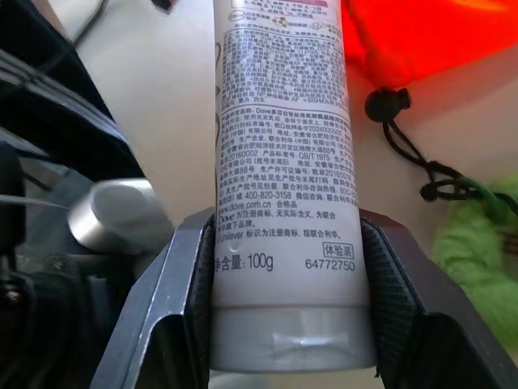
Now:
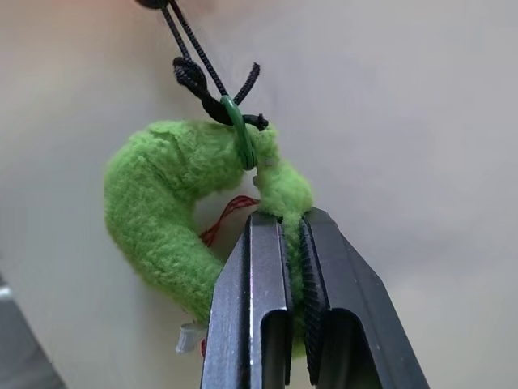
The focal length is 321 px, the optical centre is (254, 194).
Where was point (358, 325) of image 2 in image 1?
on the gripper
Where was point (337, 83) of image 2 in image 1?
out of view
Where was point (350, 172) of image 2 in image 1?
out of view
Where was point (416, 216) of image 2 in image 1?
out of view
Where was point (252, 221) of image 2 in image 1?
on the gripper
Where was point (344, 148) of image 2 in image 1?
out of view
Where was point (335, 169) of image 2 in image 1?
out of view
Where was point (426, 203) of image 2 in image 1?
out of view
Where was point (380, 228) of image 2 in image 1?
out of view
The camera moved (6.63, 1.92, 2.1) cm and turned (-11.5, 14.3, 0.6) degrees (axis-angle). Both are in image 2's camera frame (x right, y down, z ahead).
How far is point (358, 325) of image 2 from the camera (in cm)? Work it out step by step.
Match in image 1: it moves with the camera, so can't triangulate
Estimated depth ≈ 5.9 cm
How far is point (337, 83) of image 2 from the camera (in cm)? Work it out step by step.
Match in image 1: out of view, so can't triangulate
Estimated depth ≈ 11.5 cm
